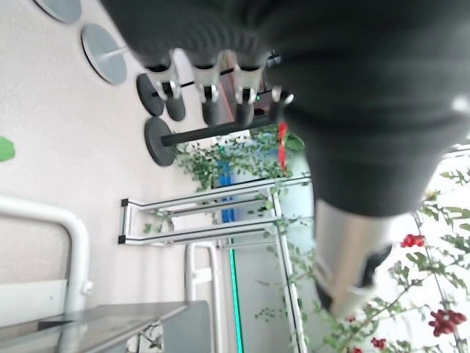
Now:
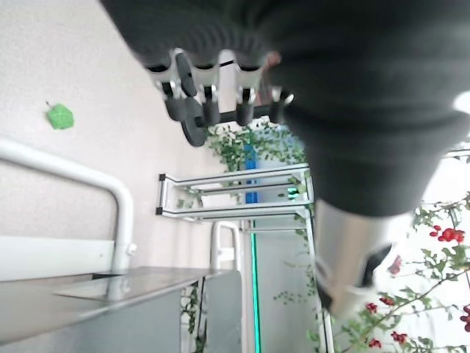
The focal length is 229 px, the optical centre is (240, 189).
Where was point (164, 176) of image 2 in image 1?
[126, 201]
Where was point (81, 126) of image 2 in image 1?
[25, 157]
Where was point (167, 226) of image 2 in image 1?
[132, 255]
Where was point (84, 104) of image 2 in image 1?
[28, 133]
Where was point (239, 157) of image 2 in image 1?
[212, 173]
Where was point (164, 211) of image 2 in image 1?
[127, 239]
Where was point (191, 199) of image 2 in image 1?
[159, 222]
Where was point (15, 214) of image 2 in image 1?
out of view
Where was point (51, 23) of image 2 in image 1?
out of view
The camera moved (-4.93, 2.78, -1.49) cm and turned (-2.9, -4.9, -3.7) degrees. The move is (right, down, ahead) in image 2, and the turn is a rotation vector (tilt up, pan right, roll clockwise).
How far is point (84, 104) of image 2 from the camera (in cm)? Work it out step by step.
In image 1: (28, 133)
Lens distortion: small
Corrected for the turn = (28, 133) rotated by (2.9, 4.9, 3.7) degrees = (63, 113)
Shift in x = 63 − 84 = -21 px
Pixels from centre = 63 − 240 = -177 px
Depth = (focal length × move right − pixels from centre × move ahead) / shift = (229 × (-4.93) − (-177) × (-1.49)) / (-21) = (-1128.97 − 263.73) / (-21) = -1392.7 / (-21) = 66.3 cm
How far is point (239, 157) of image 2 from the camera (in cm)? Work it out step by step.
In image 1: (212, 173)
Lens distortion: small
Corrected for the turn = (212, 173) rotated by (2.9, 4.9, 3.7) degrees = (233, 160)
Shift in x = 233 − 239 = -6 px, too small to triangulate
Depth ≈ 173.8 cm
